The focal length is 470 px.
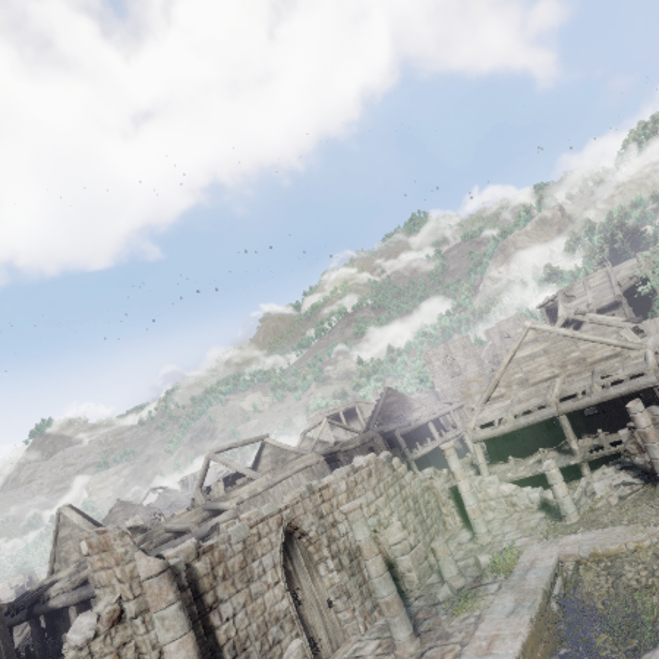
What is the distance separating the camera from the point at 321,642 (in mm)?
13410

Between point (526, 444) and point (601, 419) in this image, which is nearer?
point (601, 419)

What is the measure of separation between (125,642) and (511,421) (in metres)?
17.5

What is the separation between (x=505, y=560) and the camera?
1521cm

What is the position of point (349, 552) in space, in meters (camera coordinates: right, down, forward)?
(0.71, 7.43, 15.36)

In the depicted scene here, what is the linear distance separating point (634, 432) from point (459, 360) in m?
38.7

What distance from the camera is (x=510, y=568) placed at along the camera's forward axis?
1436 cm

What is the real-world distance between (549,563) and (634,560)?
7.34ft

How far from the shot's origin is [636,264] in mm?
37205

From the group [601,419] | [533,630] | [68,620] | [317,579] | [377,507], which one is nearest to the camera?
[533,630]

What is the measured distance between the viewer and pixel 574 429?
2164 cm

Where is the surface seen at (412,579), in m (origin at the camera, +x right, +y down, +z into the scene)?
(2.95, 8.79, 16.04)

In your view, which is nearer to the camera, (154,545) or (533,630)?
(533,630)

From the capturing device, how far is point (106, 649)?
9.50 m

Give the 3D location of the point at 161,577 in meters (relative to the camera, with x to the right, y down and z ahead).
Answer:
(-3.51, 5.31, 10.23)

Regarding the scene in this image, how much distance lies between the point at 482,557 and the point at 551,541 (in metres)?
2.43

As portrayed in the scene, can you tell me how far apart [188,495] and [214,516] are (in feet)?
187

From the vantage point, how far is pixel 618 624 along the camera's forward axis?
31.5 feet

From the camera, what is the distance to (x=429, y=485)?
21.1 m

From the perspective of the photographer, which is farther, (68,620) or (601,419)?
(68,620)

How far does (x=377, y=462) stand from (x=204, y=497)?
1380 centimetres

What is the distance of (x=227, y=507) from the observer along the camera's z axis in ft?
80.6

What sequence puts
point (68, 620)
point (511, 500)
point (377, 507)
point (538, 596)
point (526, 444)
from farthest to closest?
point (68, 620) > point (526, 444) > point (511, 500) > point (377, 507) > point (538, 596)
